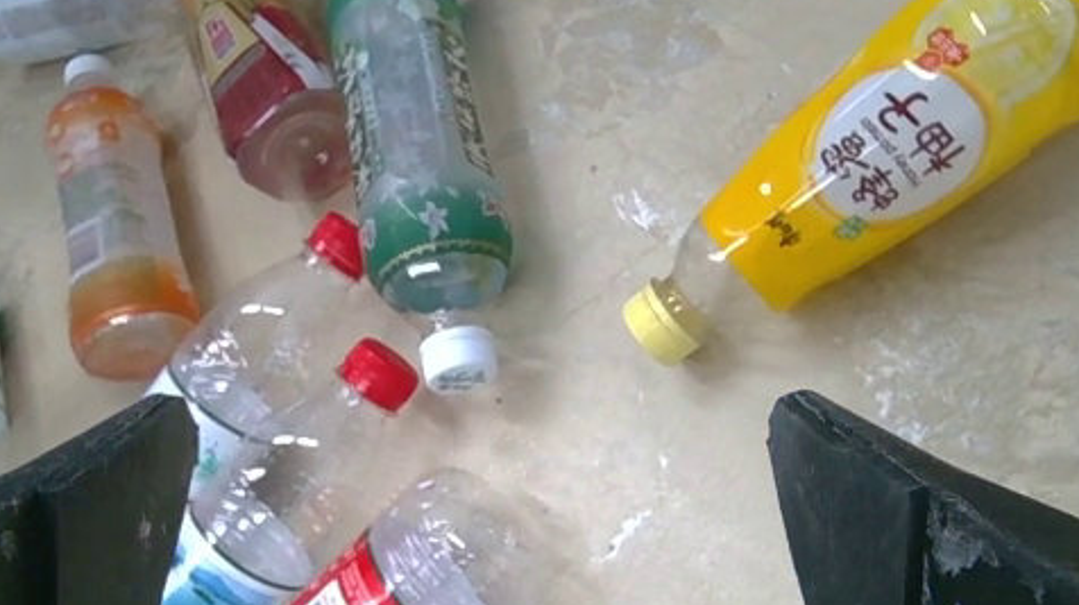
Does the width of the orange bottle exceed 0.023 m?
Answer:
Yes.
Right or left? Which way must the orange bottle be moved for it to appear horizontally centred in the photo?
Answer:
Right.
